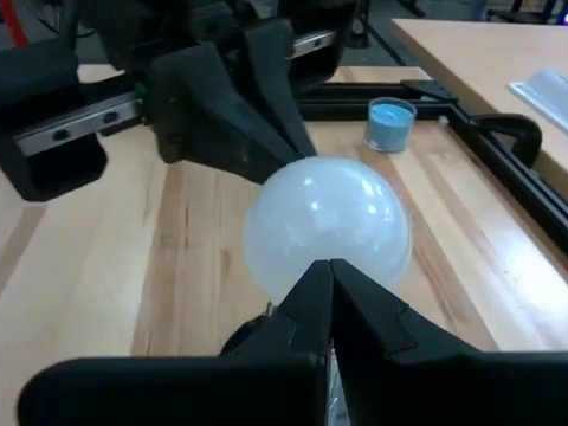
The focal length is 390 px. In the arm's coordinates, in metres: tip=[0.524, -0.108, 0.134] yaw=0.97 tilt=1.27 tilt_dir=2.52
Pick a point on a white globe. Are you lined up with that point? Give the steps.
White globe: at (327, 213)
Spot straight below the gripper: below the picture
Offset right in the picture ≈ -0.003 m
Offset up in the picture ≈ 0.025 m
Picture right, in the arm's axes = (cos(yaw), sin(yaw)) = (cos(0.97), sin(0.97)) = (0.565, 0.825)
Picture up, in the arm's axes = (-sin(yaw), cos(yaw)) = (-0.825, 0.565)
Move = offset right · picture right + offset up · picture up = -0.003 · (0.565, 0.825) + 0.025 · (-0.825, 0.565) = (-0.022, 0.012) m
New position = tip + move = (0.524, -0.108) + (-0.022, 0.012) = (0.502, -0.096) m
Length of the move = √((-0.022)² + 0.012²) = 0.025 m
Lined up (within 0.02 m)? 0.025 ≥ 0.02, so no
